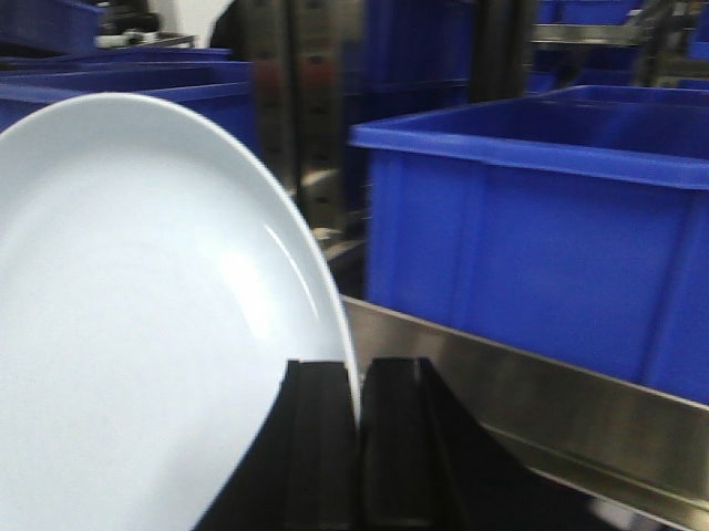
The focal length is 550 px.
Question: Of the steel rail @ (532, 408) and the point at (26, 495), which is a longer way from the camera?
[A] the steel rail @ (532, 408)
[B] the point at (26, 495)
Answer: A

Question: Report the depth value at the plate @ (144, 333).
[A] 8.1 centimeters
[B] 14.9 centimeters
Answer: B

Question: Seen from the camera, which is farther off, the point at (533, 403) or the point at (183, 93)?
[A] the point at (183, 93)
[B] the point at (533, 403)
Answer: A

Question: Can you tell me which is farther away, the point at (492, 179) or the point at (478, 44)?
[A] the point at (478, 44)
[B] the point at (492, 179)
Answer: A

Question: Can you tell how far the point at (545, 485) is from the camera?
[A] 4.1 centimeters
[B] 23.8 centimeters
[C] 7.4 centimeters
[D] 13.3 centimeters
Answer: C

